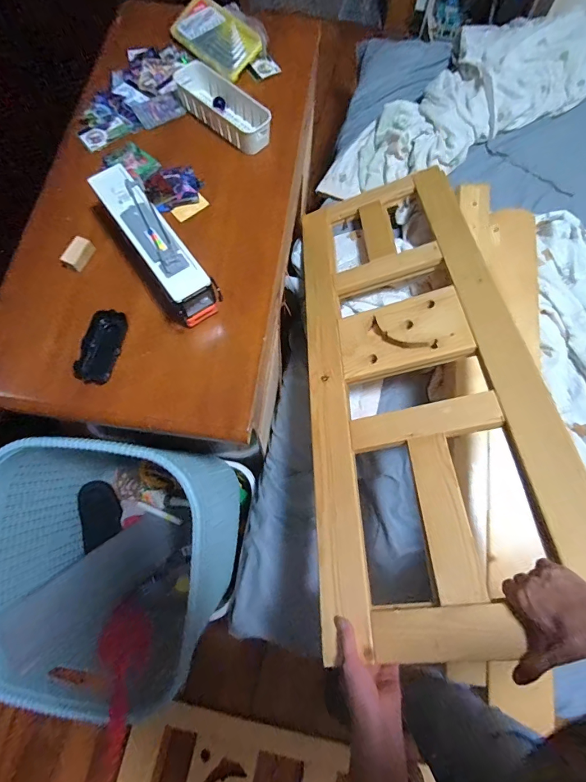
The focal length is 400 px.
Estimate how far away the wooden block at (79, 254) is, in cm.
64.7
